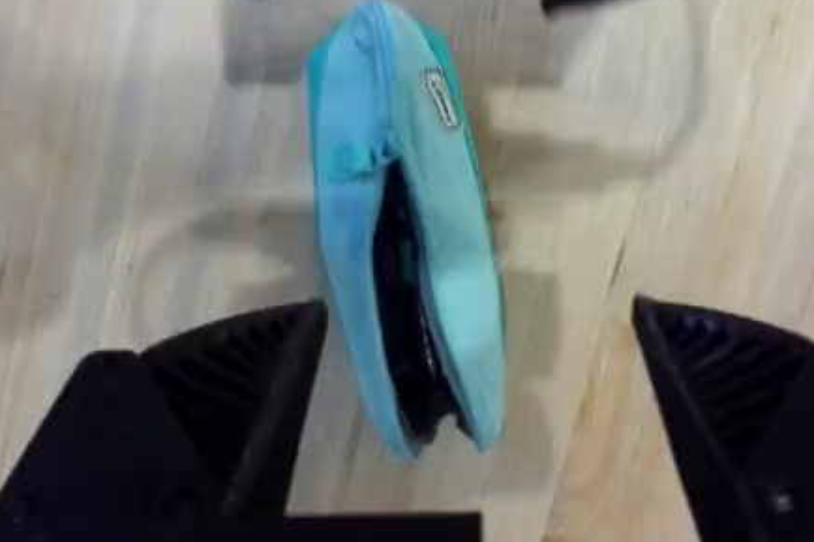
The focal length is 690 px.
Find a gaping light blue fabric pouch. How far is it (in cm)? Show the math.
Location: (402, 220)
Edge pixels: (363, 4), (438, 423)
Apparent size = √((438 - 363)² + (423 - 4)²) = 426 px
Physical size ≈ 21.5 cm
Depth = focal length × physical size / apparent size = 690 × 21.5 / 426 = 34.8 cm
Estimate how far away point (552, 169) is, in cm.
41.0
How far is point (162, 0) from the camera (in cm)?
35.9
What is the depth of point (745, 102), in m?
0.426
